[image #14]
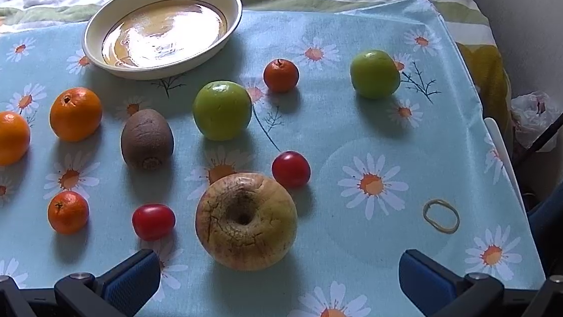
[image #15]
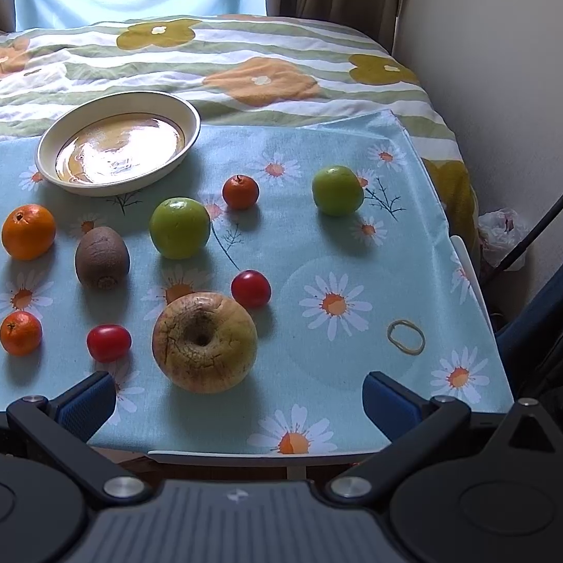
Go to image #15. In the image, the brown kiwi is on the left.
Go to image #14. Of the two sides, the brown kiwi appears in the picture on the left.
